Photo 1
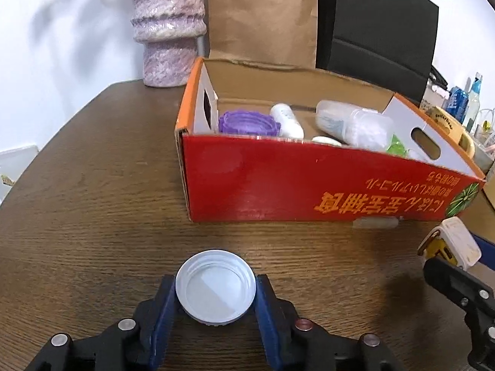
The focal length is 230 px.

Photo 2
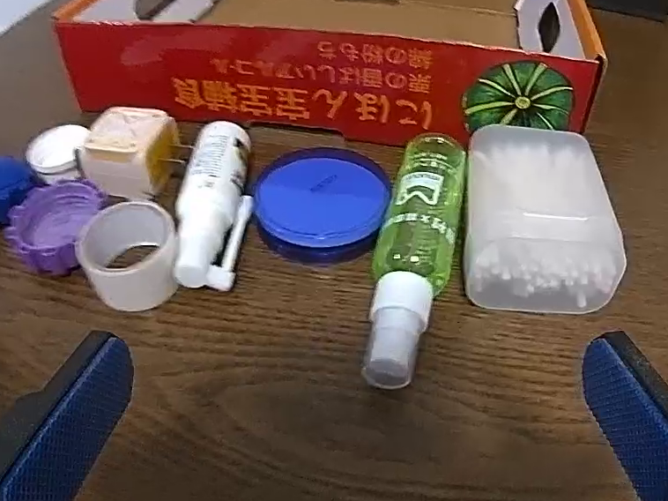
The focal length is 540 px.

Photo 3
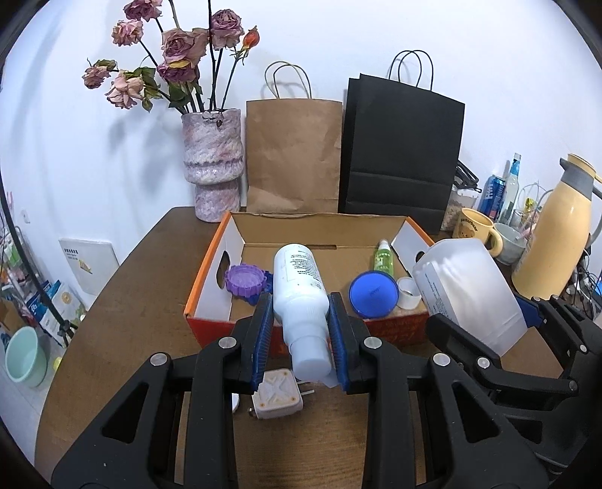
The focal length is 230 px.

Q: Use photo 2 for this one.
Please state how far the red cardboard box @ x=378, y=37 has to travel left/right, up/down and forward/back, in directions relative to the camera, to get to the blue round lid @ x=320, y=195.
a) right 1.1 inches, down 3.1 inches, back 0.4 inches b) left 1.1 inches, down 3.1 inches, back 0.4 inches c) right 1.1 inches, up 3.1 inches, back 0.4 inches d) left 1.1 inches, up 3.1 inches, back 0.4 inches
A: b)
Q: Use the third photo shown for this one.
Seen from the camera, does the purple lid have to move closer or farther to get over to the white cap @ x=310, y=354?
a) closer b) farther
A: a)
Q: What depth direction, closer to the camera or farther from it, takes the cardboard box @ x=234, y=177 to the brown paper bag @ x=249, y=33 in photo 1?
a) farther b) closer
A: a)
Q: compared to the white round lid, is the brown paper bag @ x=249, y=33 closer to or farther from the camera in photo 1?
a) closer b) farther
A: b)
